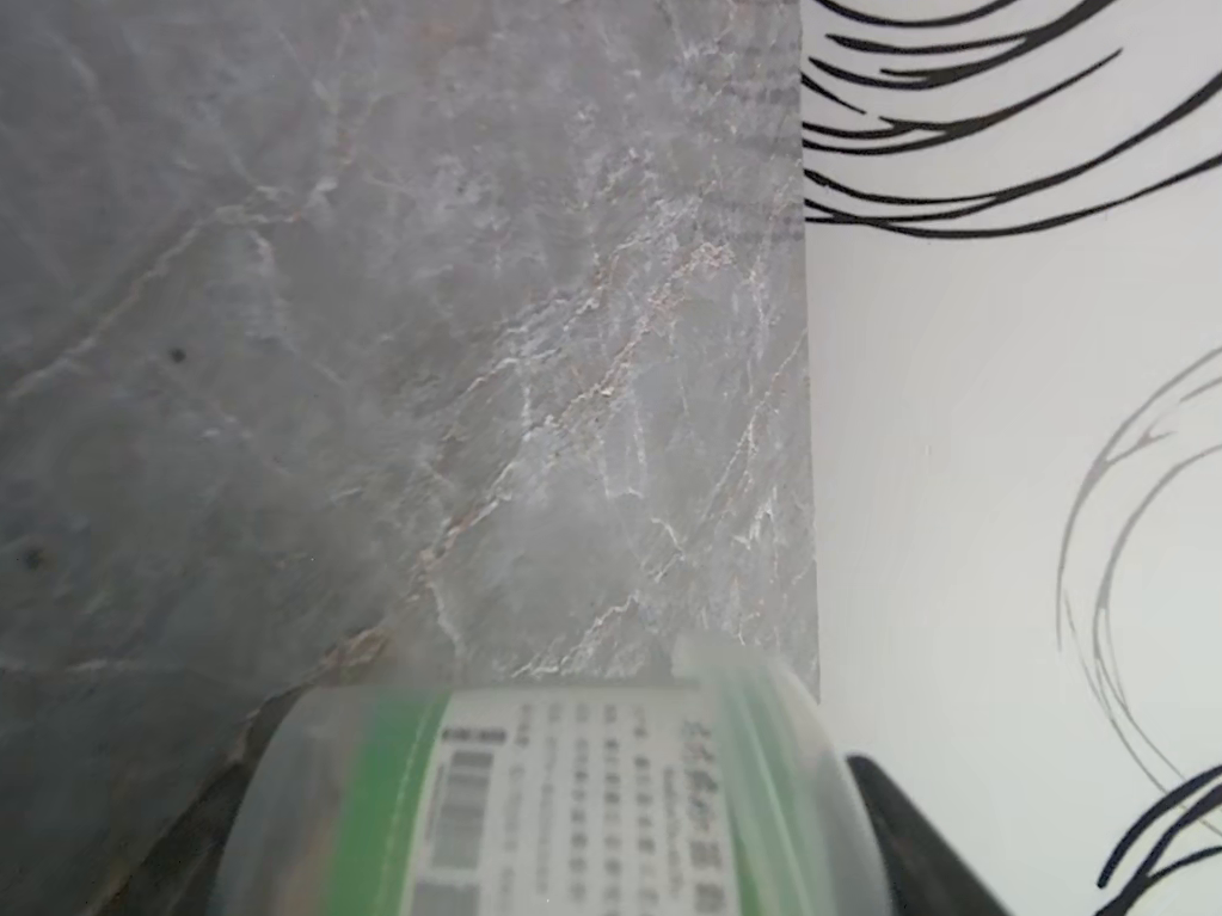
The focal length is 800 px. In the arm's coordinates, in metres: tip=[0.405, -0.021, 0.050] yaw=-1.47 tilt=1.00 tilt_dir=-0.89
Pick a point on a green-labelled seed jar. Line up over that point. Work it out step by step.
Green-labelled seed jar: pixel (540, 885)
Going straight down, the gripper lands at: (327, 707)
Error right in the picture ≈ -0.022 m (measured parallel to the ground, though from here the point appears right of the landing spot)
Error up in the picture ≈ 0.008 m (measured parallel to the ground, though from here the point appears below the landing spot)
Picture right, in the arm's axes = (cos(yaw), sin(yaw)) = (cos(-1.47), sin(-1.47)) = (0.101, -0.995)
Picture up, in the arm's axes = (-sin(yaw), cos(yaw)) = (0.995, 0.101)
Move = error right × picture right + error up × picture up = -0.022 × (0.101, -0.995) + 0.008 × (0.995, 0.101) = (0.006, 0.023) m
Goal = tip + move = (0.405, -0.021) + (0.006, 0.023) = (0.411, 0.002) m
Length of the move = √(0.006² + 0.023²) = 0.024 m
Lined up before moving (within 0.02 m)? 0.024 ≥ 0.02, so no
